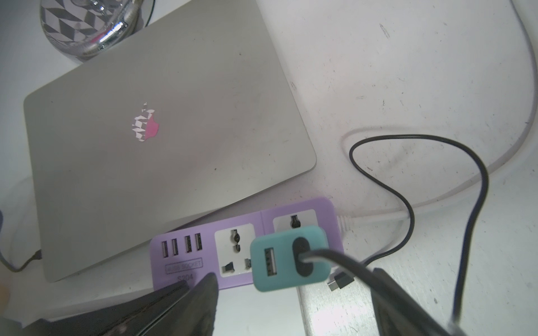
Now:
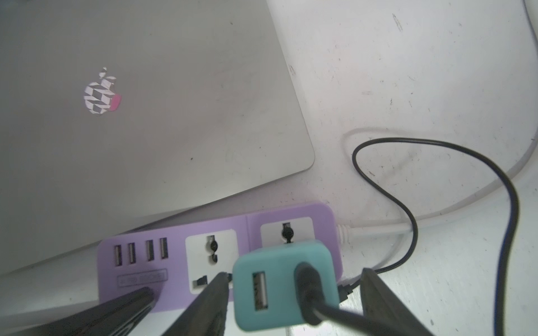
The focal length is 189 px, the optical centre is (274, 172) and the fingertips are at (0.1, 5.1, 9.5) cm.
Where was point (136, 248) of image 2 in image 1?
[178, 242]
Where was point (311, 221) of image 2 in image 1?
[315, 213]
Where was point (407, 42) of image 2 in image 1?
[395, 48]
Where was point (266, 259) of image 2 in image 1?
[273, 238]
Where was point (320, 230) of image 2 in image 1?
[323, 220]
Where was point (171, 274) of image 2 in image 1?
[205, 262]
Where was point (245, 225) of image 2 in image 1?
[261, 219]
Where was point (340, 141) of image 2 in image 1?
[339, 143]
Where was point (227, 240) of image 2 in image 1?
[246, 232]
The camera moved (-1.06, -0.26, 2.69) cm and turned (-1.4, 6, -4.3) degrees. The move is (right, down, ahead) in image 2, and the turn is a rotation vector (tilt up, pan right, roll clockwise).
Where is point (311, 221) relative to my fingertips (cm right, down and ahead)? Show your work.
Match in image 1: (315, 213)
Lens distortion: small
Without the rotation = (315, 213) rotated by (1.4, -6, 4.3) degrees = (292, 210)
Shift in x = 292 − 311 = -19 px
Pixels from centre = 292 − 274 = 18 px
Depth = (focal length × move right − pixels from centre × move ahead) / shift = (189 × (-1.06) − 18 × 2.69) / (-19) = (-200.34 − 48.42) / (-19) = -248.76 / (-19) = 13.1 cm
Right of the camera ≈ 2.6 cm
Down from the camera ≈ 3.2 cm
From the fingertips = (right, down, depth) − fingertips = (2.6, 3.2, 13.1) − (0.1, 5.1, 9.5) = (2.5, -1.9, 3.6) cm
Would closing now pinch that exact spot? no
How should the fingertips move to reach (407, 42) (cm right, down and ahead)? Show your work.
Match in image 1: (395, 48)
Lens distortion: small
Without the rotation = (395, 48) rotated by (1.4, -6, 4.3) degrees = (379, 57)
Shift in x = 379 − 407 = -28 px
Pixels from centre = 379 − 274 = 105 px
Depth = (focal length × move right − pixels from centre × move ahead) / shift = (189 × (-1.06) − 105 × 2.69) / (-28) = (-200.34 − 282.45) / (-28) = -482.79 / (-28) = 17.2 cm
Right of the camera ≈ 12.1 cm
Down from the camera ≈ -11.1 cm
From the fingertips = (right, down, depth) − fingertips = (12.1, -11.1, 17.2) − (0.1, 5.1, 9.5) = (12.0, -16.2, 7.7) cm
Would closing now pinch that exact spot? no
